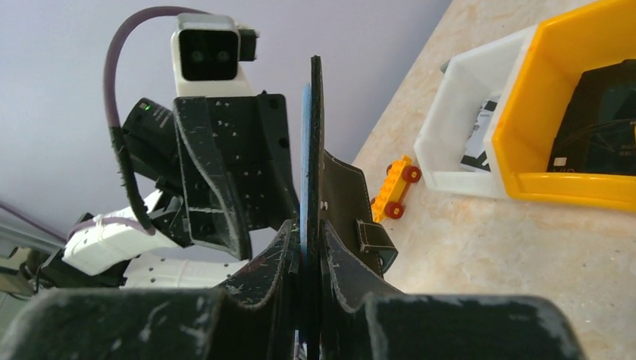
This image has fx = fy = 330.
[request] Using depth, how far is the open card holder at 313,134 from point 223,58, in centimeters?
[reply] ~16.6 centimeters
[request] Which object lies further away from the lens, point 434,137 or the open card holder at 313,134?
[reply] point 434,137
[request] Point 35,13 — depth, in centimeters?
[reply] ~57.6 centimeters
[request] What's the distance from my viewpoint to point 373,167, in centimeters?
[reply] ~66.2 centimeters
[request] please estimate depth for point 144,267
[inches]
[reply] ~19.1 inches
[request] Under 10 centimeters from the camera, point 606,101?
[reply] no
